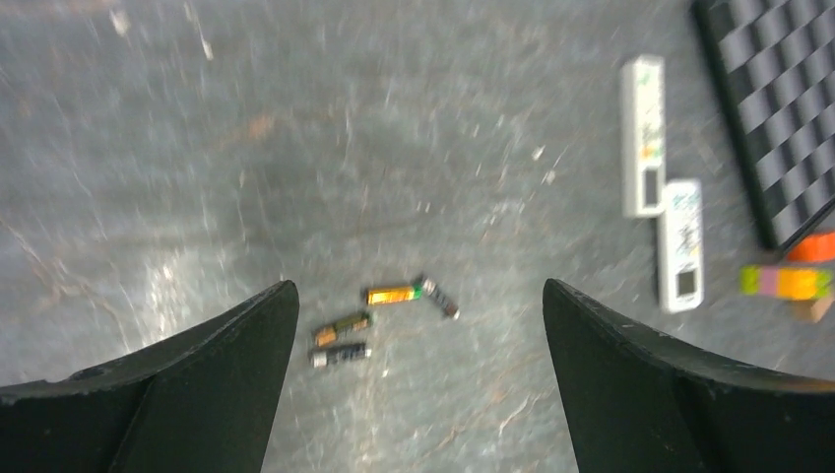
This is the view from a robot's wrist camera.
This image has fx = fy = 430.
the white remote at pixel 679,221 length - 13.1 centimetres
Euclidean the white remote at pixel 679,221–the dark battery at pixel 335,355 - 35.4 centimetres
